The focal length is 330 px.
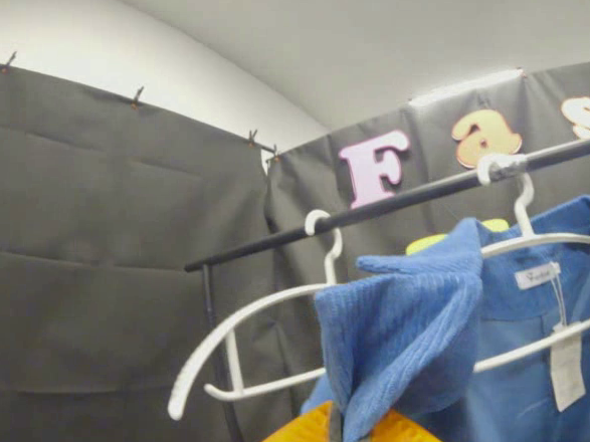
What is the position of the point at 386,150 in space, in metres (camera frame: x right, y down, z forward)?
(0.342, -0.311, 1.165)

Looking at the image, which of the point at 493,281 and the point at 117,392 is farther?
the point at 117,392

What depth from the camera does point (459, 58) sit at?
2102mm

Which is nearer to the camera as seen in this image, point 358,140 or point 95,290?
point 95,290

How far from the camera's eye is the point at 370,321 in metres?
0.120

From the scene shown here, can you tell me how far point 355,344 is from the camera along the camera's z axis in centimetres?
11.8

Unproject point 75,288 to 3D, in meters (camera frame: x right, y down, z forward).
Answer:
(-0.596, 0.192, 0.695)

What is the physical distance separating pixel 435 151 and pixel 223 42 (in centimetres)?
197.1

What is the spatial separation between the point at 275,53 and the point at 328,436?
2.690 metres

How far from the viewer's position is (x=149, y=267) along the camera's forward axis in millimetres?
893

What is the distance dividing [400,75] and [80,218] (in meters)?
2.660

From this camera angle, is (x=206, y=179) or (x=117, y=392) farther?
(x=206, y=179)

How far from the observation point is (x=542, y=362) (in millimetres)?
193

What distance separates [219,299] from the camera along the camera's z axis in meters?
1.019

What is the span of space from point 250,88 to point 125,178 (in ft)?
5.335

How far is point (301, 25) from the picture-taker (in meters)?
1.960

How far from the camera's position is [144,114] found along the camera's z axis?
44.07 inches
